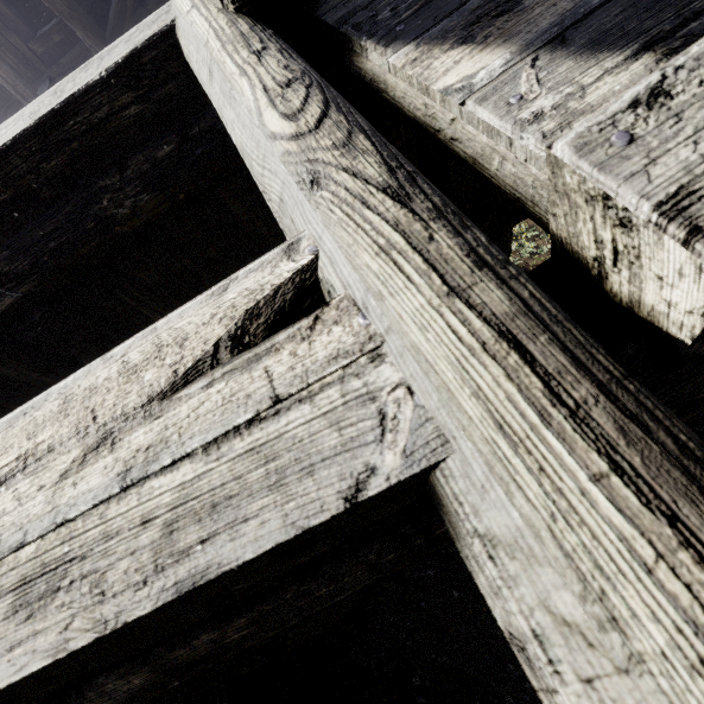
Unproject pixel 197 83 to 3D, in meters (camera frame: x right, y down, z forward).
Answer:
(-0.87, -1.51, 2.13)

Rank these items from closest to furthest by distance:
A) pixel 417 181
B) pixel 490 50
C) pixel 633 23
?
pixel 417 181
pixel 633 23
pixel 490 50

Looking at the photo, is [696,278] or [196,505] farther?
[196,505]

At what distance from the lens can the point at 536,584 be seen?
47cm

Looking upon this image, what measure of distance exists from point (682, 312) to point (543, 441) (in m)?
0.37

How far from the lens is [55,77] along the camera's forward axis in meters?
10.9

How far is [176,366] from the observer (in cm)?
88

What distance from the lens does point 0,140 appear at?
205cm

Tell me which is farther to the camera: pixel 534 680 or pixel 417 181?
pixel 417 181

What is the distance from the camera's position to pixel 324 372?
696mm

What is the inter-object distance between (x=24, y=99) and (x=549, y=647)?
13.6 m

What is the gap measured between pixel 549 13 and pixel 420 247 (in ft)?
3.02

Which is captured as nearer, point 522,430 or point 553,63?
point 522,430

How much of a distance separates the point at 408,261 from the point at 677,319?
466 mm

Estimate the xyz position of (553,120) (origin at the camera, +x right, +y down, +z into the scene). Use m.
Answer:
(0.47, -0.54, 0.88)

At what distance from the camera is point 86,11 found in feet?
27.8

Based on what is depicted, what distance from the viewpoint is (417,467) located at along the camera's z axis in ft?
1.87

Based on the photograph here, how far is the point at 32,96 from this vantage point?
9.17 metres

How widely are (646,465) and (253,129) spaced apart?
1.22m

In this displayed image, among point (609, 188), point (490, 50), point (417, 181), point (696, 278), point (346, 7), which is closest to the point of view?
point (696, 278)

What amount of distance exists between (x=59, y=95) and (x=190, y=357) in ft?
7.11

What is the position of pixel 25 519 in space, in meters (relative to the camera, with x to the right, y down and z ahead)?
(-0.69, 0.35, 0.81)

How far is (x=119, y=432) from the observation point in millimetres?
823
